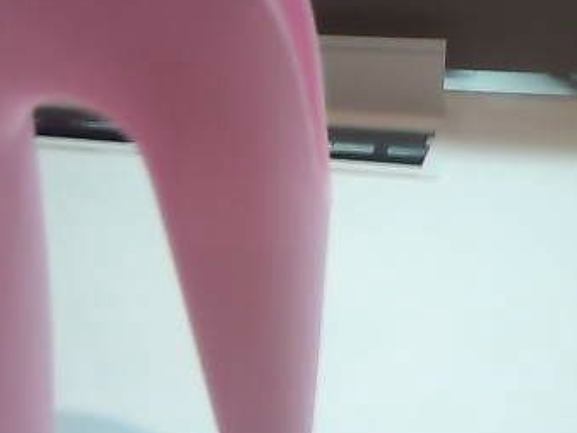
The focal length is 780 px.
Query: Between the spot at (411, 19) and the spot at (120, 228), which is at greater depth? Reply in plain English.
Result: The spot at (411, 19), by depth.
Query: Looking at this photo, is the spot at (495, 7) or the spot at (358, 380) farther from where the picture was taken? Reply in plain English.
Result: The spot at (495, 7), by depth.
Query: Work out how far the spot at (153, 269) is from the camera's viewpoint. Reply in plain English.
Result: The camera is 41.5 cm from the spot at (153, 269).
